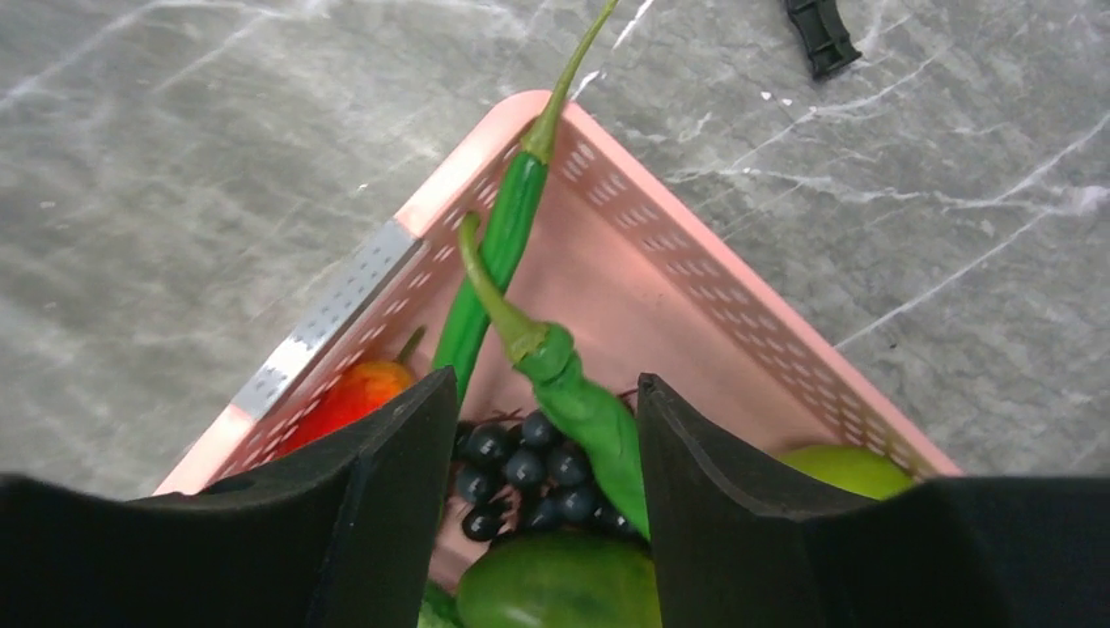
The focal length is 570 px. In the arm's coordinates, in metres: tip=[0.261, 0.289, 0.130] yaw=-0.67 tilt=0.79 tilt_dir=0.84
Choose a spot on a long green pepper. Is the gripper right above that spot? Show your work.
Long green pepper: at (584, 408)
Spot straight below the gripper: (541, 356)
Offset right in the picture ~ 0.016 m
Offset up in the picture ~ -0.020 m
Picture right, in the arm's axes = (cos(yaw), sin(yaw)) = (cos(-0.67), sin(-0.67)) = (0.784, -0.621)
Picture up, in the arm's axes = (-sin(yaw), cos(yaw)) = (0.621, 0.784)
Move = offset right * picture right + offset up * picture up = 0.016 * (0.784, -0.621) + (-0.020) * (0.621, 0.784) = (0.000, -0.026) m
Target = tip + move = (0.261, 0.289) + (0.000, -0.026) = (0.261, 0.263) m
Length of the move = sqrt(0.000**2 + (-0.026)**2) = 0.026 m
Lined up (within 0.02 m)? 0.026 >= 0.02, so no
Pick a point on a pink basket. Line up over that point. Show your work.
Pink basket: at (630, 274)
Spot straight below the gripper: (541, 356)
Offset right in the picture ~ 0.042 m
Offset up in the picture ~ 0.027 m
Picture right, in the arm's axes = (cos(yaw), sin(yaw)) = (cos(-0.67), sin(-0.67)) = (0.784, -0.621)
Picture up, in the arm's axes = (-sin(yaw), cos(yaw)) = (0.621, 0.784)
Move = offset right * picture right + offset up * picture up = 0.042 * (0.784, -0.621) + 0.027 * (0.621, 0.784) = (0.050, -0.005) m
Target = tip + move = (0.261, 0.289) + (0.050, -0.005) = (0.311, 0.284) m
Length of the move = sqrt(0.050**2 + (-0.005)**2) = 0.050 m
Already lined up (within 0.02 m)? 0.050 >= 0.02, so no
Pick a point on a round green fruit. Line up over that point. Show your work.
Round green fruit: at (861, 471)
Spot straight below the gripper: (541, 356)
Offset right in the picture ~ 0.127 m
Offset up in the picture ~ -0.049 m
Picture right, in the arm's axes = (cos(yaw), sin(yaw)) = (cos(-0.67), sin(-0.67)) = (0.784, -0.621)
Picture up, in the arm's axes = (-sin(yaw), cos(yaw)) = (0.621, 0.784)
Move = offset right * picture right + offset up * picture up = 0.127 * (0.784, -0.621) + (-0.049) * (0.621, 0.784) = (0.069, -0.117) m
Target = tip + move = (0.261, 0.289) + (0.069, -0.117) = (0.330, 0.172) m
Length of the move = sqrt(0.069**2 + (-0.117)**2) = 0.136 m
Already lined up (within 0.02 m)? 0.136 >= 0.02, so no
